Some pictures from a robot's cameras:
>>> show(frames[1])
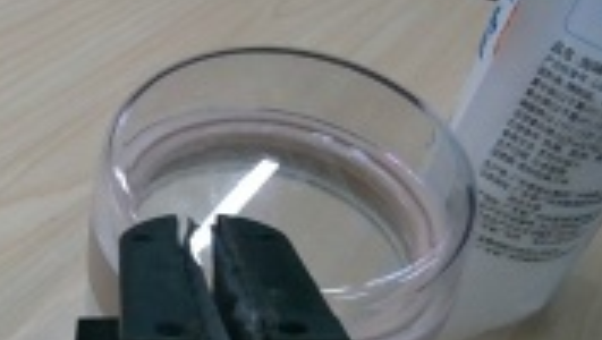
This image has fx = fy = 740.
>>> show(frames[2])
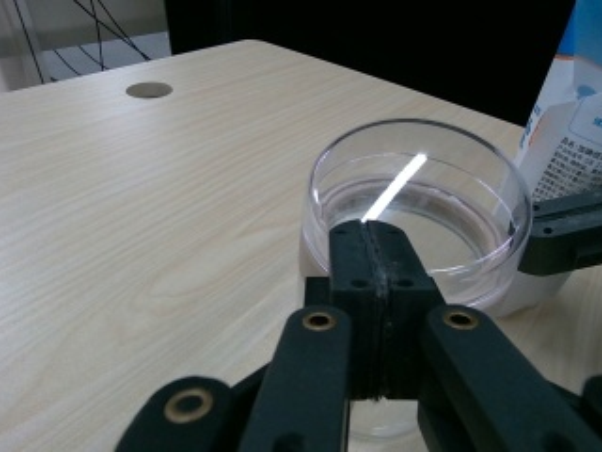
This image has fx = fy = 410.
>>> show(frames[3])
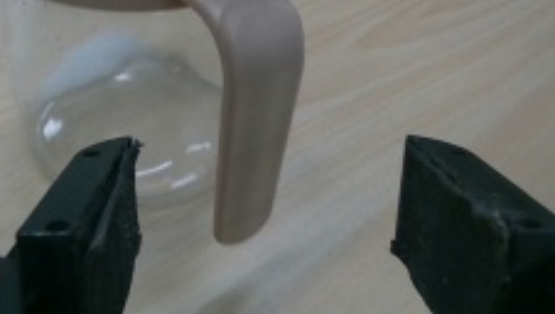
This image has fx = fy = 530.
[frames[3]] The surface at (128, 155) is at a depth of 94 mm.
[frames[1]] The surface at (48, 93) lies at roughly 341 mm from the camera.
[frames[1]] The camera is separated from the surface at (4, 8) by 396 mm.
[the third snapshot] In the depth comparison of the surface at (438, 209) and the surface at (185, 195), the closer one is the surface at (438, 209).
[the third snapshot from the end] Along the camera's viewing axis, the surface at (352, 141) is 177 mm out.
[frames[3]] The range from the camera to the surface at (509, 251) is 73 mm.
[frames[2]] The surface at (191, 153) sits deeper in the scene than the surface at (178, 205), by 61 mm.
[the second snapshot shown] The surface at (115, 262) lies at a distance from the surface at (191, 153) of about 142 mm.
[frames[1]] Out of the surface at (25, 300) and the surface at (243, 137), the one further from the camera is the surface at (25, 300).
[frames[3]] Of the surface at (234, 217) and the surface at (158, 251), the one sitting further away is the surface at (158, 251).
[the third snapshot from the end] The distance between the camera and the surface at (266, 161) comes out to 173 mm.
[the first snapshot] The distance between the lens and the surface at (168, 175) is 163 mm.
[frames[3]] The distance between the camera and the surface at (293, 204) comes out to 185 mm.
